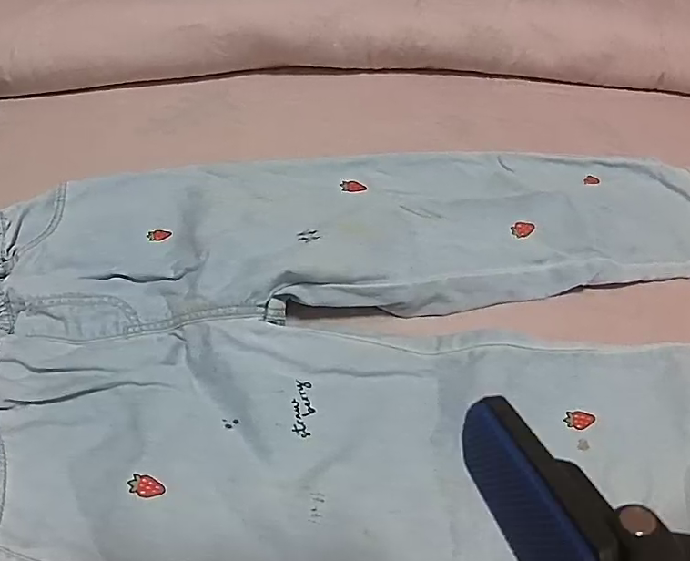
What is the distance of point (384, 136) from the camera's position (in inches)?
16.51

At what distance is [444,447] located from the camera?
0.256m

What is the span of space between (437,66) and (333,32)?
0.104 m

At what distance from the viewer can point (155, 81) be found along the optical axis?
0.450m

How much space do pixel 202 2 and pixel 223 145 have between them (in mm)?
149

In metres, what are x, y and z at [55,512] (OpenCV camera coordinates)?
(-0.124, 0.107, 0.210)

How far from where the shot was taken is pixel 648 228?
1.214ft

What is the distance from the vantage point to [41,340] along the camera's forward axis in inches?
10.59

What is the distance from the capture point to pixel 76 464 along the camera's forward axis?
0.227 m

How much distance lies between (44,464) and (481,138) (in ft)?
1.232

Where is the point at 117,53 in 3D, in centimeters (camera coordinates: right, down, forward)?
(-19.1, -19.6, 42.5)

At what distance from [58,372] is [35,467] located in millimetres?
55

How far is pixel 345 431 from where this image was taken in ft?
0.831

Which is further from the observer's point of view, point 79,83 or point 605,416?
point 79,83

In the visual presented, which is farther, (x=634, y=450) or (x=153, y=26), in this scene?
(x=153, y=26)

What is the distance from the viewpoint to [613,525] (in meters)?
0.075

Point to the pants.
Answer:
[236,376]

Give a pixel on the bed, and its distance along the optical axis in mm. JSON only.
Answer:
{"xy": [145, 121], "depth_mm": 410}
